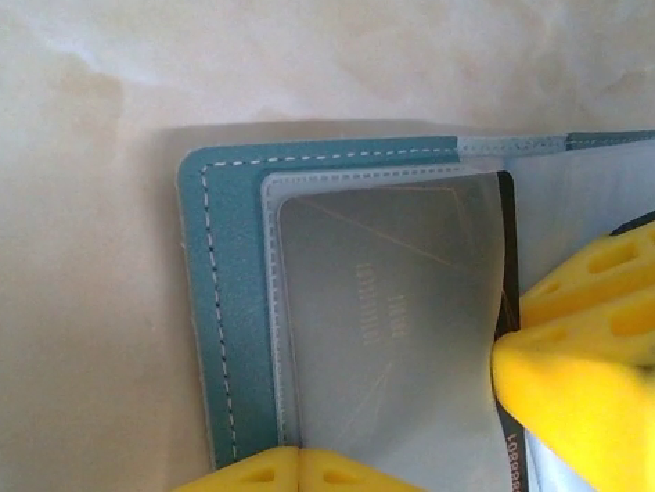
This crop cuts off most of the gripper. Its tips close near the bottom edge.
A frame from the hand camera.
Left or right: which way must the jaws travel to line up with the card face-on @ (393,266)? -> Right!
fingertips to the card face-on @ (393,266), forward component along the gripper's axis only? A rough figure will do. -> 2 cm ahead.
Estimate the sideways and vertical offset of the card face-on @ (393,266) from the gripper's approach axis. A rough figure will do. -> Move 2 cm to the right and 3 cm up.
